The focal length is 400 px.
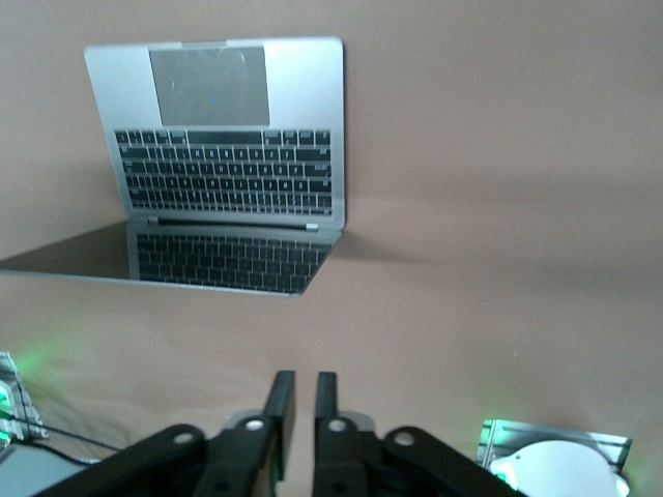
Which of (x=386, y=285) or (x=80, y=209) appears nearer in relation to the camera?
(x=386, y=285)

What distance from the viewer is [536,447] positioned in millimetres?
569

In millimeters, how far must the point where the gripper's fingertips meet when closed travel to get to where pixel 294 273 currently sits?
202

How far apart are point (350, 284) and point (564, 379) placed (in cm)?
31.5

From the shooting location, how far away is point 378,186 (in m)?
0.473

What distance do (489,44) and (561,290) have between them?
11.65 inches

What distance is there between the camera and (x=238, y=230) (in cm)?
51.1

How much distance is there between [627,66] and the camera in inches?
15.01

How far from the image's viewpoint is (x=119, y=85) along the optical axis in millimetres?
470

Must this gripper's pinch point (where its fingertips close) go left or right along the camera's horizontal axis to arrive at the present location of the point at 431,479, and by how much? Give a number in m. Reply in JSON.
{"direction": "right", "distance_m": 0.034}

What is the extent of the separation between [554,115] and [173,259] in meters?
0.420

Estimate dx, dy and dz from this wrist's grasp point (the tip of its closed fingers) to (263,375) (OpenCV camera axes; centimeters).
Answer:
(-9.9, 13.6, 46.2)

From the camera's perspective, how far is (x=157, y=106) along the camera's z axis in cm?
47.1

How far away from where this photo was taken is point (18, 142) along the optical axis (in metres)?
0.533

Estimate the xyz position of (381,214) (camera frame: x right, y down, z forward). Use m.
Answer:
(0.058, -0.043, 0.486)

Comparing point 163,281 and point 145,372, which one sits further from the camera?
point 145,372

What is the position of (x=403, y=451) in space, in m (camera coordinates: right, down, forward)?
(0.018, 0.053, 0.104)

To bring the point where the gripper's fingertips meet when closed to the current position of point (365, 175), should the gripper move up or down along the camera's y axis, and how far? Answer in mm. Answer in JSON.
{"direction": "up", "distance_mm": 147}

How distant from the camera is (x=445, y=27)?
39.5cm

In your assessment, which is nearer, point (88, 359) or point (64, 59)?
point (64, 59)

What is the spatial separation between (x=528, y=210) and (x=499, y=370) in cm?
23.0

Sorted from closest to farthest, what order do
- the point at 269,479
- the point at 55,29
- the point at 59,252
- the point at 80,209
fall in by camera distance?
the point at 269,479, the point at 59,252, the point at 55,29, the point at 80,209

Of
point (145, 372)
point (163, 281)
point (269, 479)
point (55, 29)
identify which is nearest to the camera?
point (269, 479)

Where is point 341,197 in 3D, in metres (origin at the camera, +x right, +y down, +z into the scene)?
(0.009, -0.063, 0.479)

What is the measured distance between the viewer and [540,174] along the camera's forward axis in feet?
1.427

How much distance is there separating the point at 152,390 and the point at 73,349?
0.504ft

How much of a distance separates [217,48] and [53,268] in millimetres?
280
